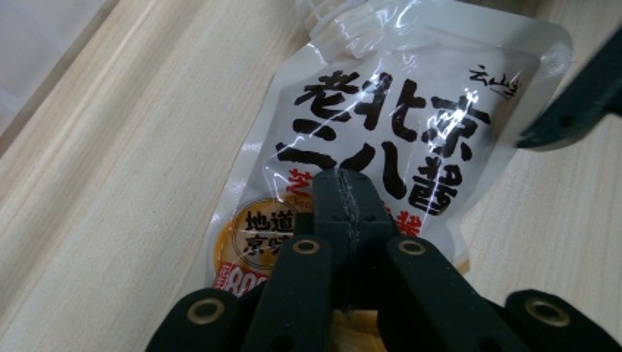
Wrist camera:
[request] Quick check: how far is the pouch at (x=380, y=110) from point (x=587, y=113)? Tell me briefly.
[reply] Roughly 5.0cm.
[request] How far does the camera sit from the pouch at (x=380, y=110)? Answer in a sentence.
[reply] I'd estimate 9.7cm.
[request] the depth at point (x=544, y=197)? Tell me briefly.
[reply] 12.2cm, roughly.
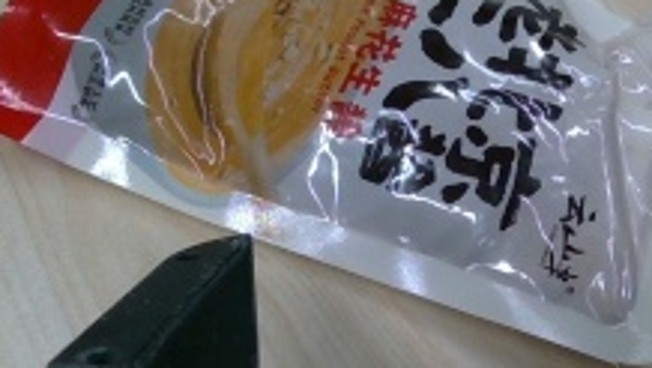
[request] Quick check: how far is the spouted sauce pouch at (x=369, y=103) from point (x=414, y=213)? Tell me briefly.
[reply] Roughly 2.6cm.
[request] How far does the camera sit from the spouted sauce pouch at (x=369, y=103)? Answer in a sentence.
[reply] I'd estimate 13.9cm.
[request] the depth at point (x=255, y=172)? Tell me briefly.
[reply] 14.4cm, roughly.
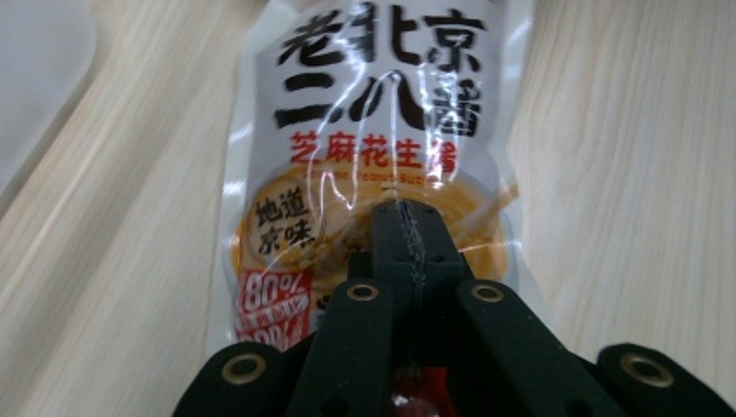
[request] Quick check: how far is point (x=592, y=91) from the sauce pouch at (x=374, y=131)? Tell me briefly.
[reply] Roughly 9.6cm.
[request] How far does the camera sit from point (x=526, y=251)? Answer in a sentence.
[reply] I'd estimate 11.8cm.
[request] the depth at point (x=698, y=61)? Tell me briefly.
[reply] 14.5cm, roughly.
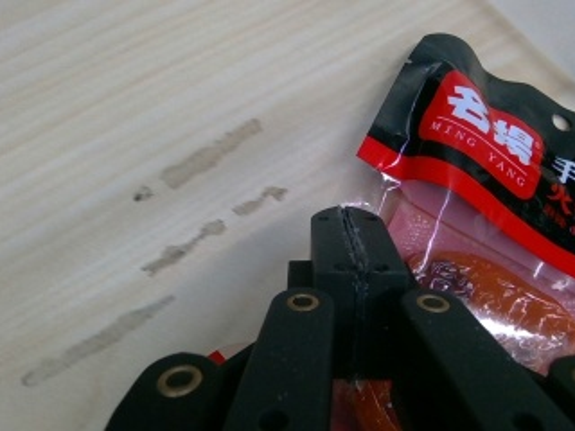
[request] Quick check: how far is point (x=128, y=140) from point (x=90, y=135)? Tell me briefly.
[reply] Roughly 1.4cm.
[request] How far does the camera sit from point (x=570, y=22)? Answer in a sentence.
[reply] I'd estimate 14.7cm.
[request] the depth at point (x=0, y=270)? Tell me briefly.
[reply] 13.0cm, roughly.
